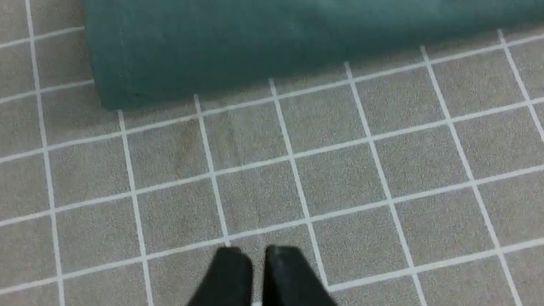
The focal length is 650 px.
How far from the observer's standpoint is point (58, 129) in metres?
0.390

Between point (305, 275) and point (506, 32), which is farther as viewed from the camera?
point (506, 32)

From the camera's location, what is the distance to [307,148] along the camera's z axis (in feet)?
1.257

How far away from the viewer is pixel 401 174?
0.377 metres

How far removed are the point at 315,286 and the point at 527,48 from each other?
34.4 centimetres

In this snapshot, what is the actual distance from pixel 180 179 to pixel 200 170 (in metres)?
0.013

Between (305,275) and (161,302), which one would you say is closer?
(305,275)

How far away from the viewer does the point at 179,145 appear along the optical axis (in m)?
0.385

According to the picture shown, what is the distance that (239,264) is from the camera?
0.106 m

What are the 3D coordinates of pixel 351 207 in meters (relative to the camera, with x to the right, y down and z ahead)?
(0.045, 0.031, 0.372)

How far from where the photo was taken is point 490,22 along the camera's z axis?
395 mm

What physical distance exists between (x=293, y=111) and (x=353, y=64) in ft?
0.153

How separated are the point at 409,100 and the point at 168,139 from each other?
0.144 meters

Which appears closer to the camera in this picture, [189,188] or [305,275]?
[305,275]

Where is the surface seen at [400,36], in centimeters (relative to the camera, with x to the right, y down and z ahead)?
(7.7, -7.0, 39.3)

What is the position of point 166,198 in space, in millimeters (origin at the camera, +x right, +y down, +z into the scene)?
(-61, 26, 375)

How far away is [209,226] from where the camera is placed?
37.0cm

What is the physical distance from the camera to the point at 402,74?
1.293ft

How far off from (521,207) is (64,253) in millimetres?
256

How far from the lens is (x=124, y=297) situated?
1.173 feet

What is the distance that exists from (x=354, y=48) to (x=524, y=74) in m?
0.101
